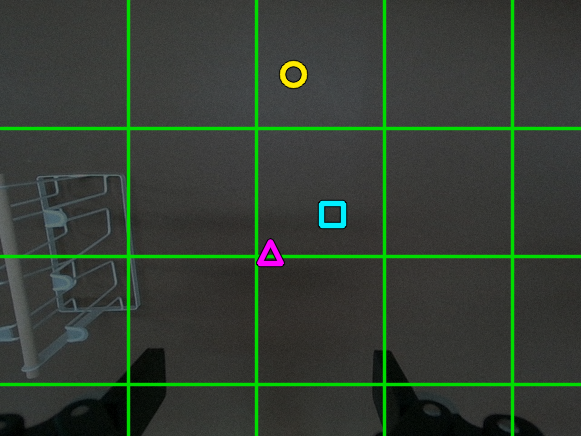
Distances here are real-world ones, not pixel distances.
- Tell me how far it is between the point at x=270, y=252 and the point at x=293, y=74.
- 277 millimeters
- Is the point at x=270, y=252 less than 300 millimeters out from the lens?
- no
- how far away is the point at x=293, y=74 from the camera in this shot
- 519 millimeters
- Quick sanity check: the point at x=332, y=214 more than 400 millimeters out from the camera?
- yes
